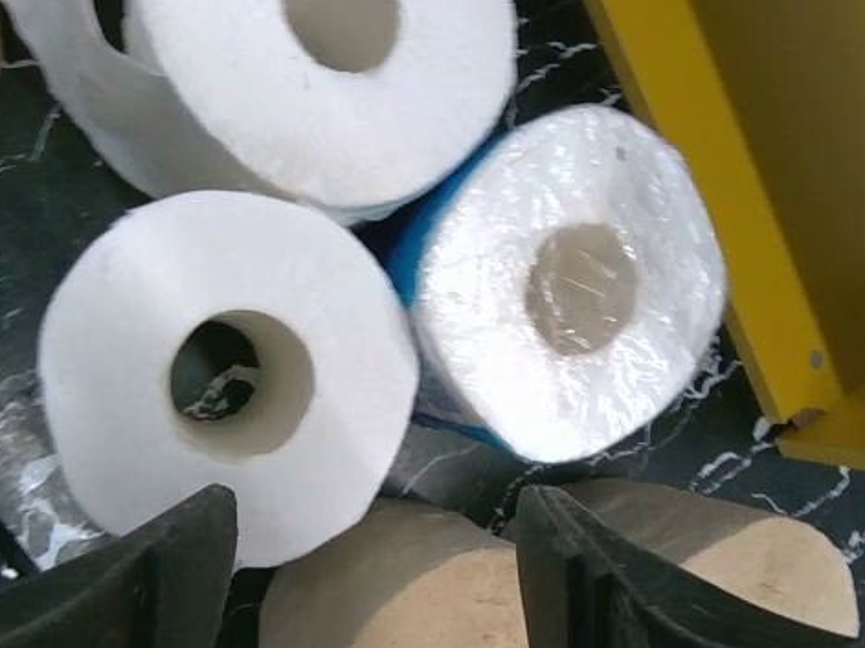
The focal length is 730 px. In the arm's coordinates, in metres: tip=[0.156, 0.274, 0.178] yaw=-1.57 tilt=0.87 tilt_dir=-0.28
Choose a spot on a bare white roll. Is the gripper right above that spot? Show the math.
Bare white roll: at (256, 263)
Going straight down, the gripper lands at: (312, 462)
Gap right in the image ≈ -0.017 m
Gap up in the image ≈ 0.056 m
Image right, in the arm's axes = (cos(yaw), sin(yaw)) = (cos(-1.57), sin(-1.57)) = (0.001, -1.000)
Image up, in the arm's axes = (-sin(yaw), cos(yaw)) = (1.000, 0.001)
Move = gap right × image right + gap up × image up = -0.017 × (0.001, -1.000) + 0.056 × (1.000, 0.001) = (0.056, 0.017) m
Target = tip + move = (0.156, 0.274) + (0.056, 0.017) = (0.212, 0.291) m
Length of the move = √(0.056² + 0.017²) = 0.059 m
Lined up (within 0.02 m)? 0.059 ≥ 0.02, so no
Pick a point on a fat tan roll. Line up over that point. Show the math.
Fat tan roll: at (766, 557)
Going straight down, the gripper lands at: (312, 462)
Gap right in the image ≈ 0.170 m
Gap up in the image ≈ -0.041 m
Image right, in the arm's axes = (cos(yaw), sin(yaw)) = (cos(-1.57), sin(-1.57)) = (0.001, -1.000)
Image up, in the arm's axes = (-sin(yaw), cos(yaw)) = (1.000, 0.001)
Move = gap right × image right + gap up × image up = 0.170 × (0.001, -1.000) + (-0.041) × (1.000, 0.001) = (-0.041, -0.170) m
Target = tip + move = (0.156, 0.274) + (-0.041, -0.170) = (0.115, 0.104) m
Length of the move = √((-0.041)² + (-0.170)²) = 0.175 m
Already lined up (within 0.02 m)? 0.175 ≥ 0.02, so no
